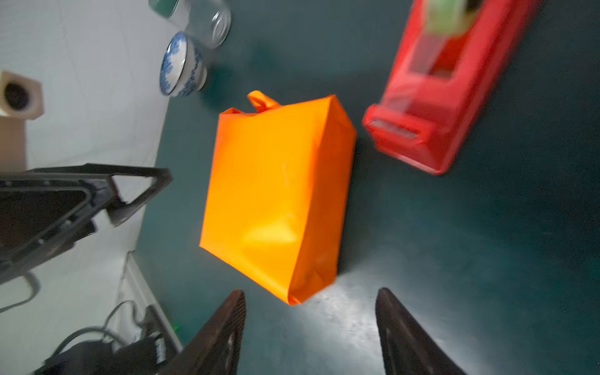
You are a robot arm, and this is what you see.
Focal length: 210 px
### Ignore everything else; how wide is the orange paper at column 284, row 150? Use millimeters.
Roughly 145 mm.

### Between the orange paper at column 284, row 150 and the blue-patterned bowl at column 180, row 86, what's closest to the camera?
The orange paper sits closer.

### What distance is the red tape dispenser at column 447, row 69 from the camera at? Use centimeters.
13.7 cm from the camera.

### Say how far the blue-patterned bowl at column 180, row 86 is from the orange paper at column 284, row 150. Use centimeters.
Roughly 34.5 cm in a straight line.

